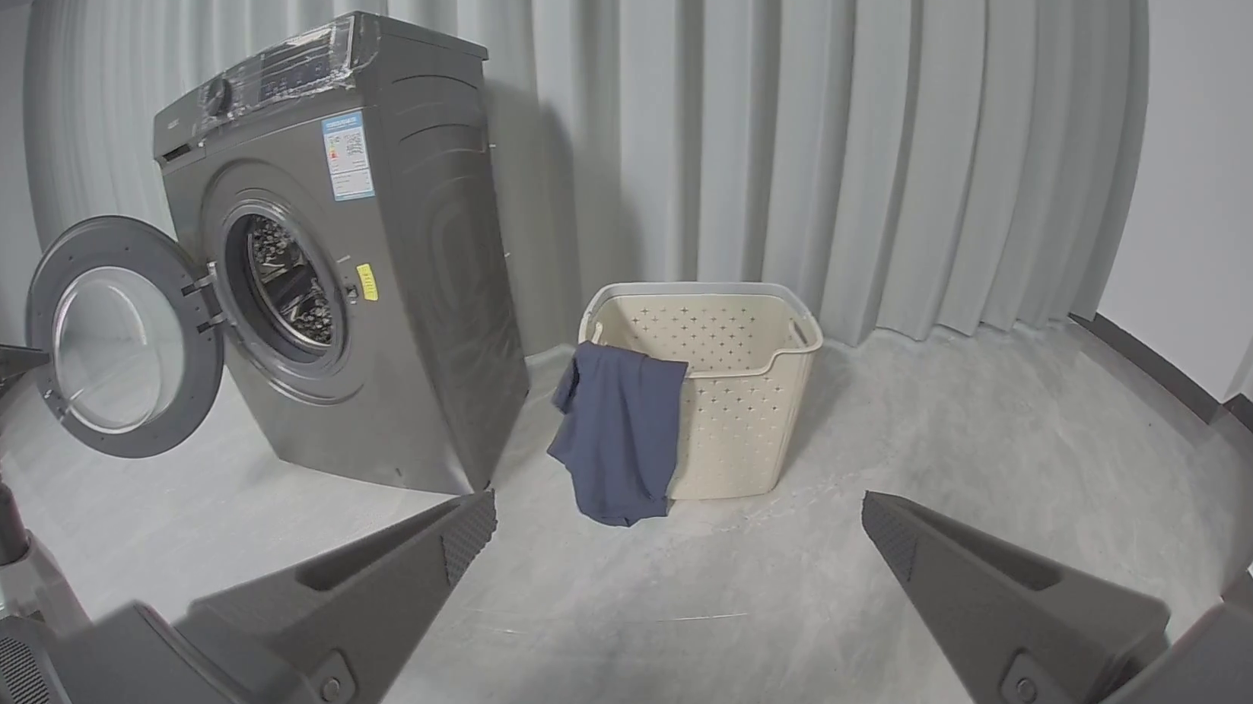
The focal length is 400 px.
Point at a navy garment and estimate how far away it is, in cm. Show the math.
Position in the image: (615, 442)
Opposite edges: (559, 429), (677, 442)
Apparent size = √((677 − 559)² + (442 − 429)²) = 119 px
True size ≈ 19.2 cm
Depth = focal length × true size / apparent size = 400 × 19.2 / 119 = 64.5 cm
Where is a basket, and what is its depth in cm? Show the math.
Position in the image: (746, 341)
Opposite edges: (701, 283), (701, 499)
Apparent size = 499 − 283 = 216 px
True size ≈ 42.2 cm
Depth = focal length × true size / apparent size = 400 × 42.2 / 216 = 78.1 cm
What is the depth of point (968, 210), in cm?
103.3
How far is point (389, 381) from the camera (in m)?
0.558
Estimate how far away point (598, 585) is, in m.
0.559
